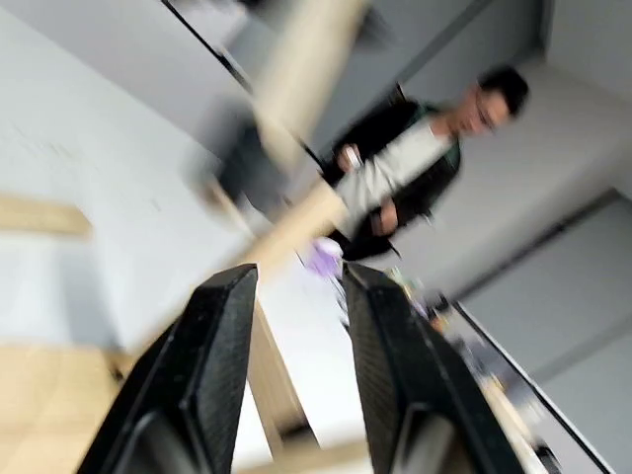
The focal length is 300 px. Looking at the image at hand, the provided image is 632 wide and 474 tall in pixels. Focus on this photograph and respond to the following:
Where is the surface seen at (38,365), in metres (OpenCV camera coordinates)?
(-0.167, 0.069, 0.182)

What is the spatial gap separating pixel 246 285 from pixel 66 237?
30.4cm

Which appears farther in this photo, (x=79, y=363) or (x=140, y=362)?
(x=79, y=363)

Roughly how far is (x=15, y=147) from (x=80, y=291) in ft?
0.66

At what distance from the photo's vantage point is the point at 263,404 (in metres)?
0.17

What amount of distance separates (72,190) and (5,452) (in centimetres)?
29.7

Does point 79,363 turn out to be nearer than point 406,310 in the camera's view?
No

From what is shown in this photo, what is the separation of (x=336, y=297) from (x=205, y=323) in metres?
0.76

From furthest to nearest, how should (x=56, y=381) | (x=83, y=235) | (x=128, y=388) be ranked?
(x=83, y=235), (x=56, y=381), (x=128, y=388)

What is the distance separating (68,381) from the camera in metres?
0.19

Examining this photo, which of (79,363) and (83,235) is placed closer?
(79,363)

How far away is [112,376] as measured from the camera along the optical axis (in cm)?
21.2

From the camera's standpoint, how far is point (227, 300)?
71 mm

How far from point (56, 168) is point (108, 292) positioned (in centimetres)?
18.6

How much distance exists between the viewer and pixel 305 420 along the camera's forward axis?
0.521ft

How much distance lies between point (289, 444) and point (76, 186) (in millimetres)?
382

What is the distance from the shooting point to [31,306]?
22.6 cm

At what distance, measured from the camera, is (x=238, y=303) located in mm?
78

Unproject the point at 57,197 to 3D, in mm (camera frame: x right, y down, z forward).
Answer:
(-273, -60, 322)

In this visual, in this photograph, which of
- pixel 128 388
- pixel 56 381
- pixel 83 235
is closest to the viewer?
pixel 128 388

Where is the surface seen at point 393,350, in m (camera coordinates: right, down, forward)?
(0.017, 0.019, 0.060)

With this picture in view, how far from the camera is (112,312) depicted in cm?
27.4

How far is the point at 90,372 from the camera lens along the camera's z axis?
0.661 feet
